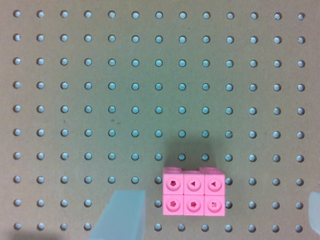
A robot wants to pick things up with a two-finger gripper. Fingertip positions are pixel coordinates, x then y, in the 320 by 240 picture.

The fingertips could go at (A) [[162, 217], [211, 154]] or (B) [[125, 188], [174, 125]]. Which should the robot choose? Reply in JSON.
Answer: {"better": "A", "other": "misses"}

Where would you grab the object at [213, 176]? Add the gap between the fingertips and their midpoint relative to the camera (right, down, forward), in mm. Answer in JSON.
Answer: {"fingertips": [[152, 197], [229, 175]], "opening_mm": 84, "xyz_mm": [31, 70, 322]}

